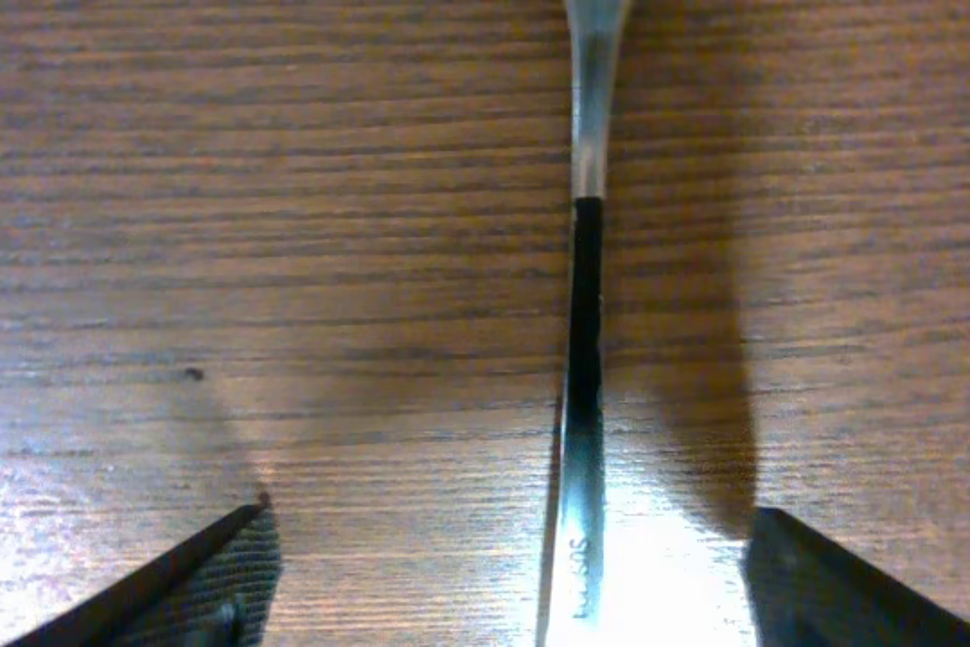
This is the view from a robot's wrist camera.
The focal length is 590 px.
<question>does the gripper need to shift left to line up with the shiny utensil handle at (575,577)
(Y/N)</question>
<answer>N</answer>
